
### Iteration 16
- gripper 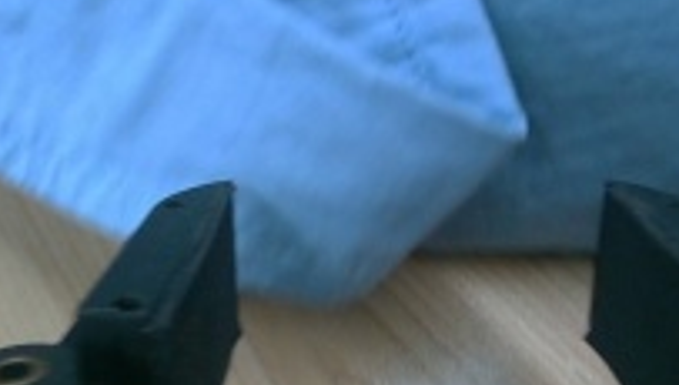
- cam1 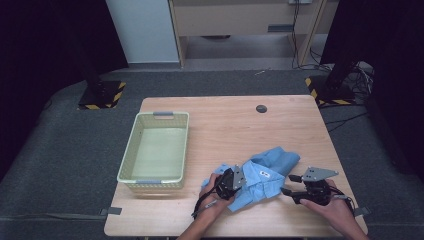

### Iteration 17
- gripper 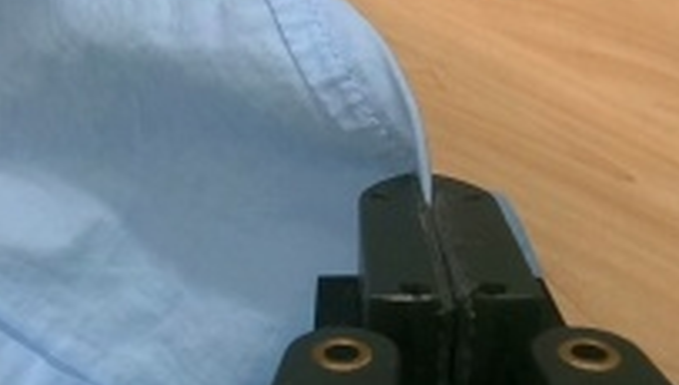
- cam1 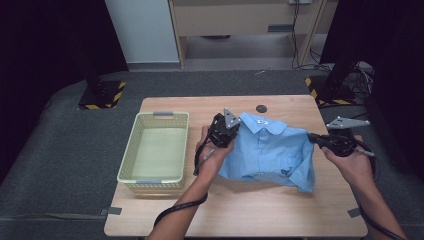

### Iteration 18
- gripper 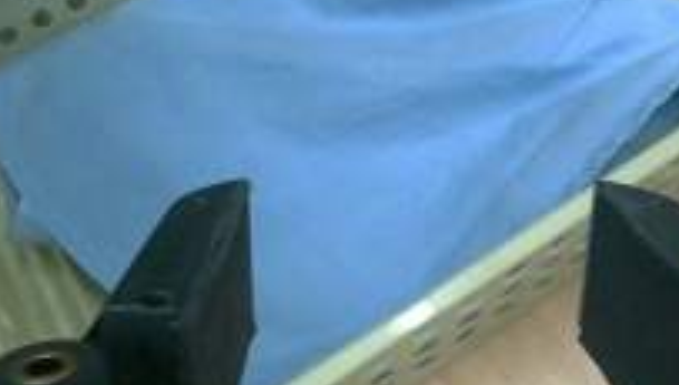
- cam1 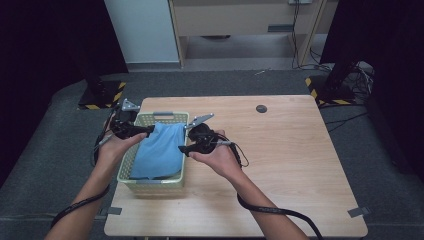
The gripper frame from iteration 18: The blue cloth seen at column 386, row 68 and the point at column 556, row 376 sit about 121 mm from each other.
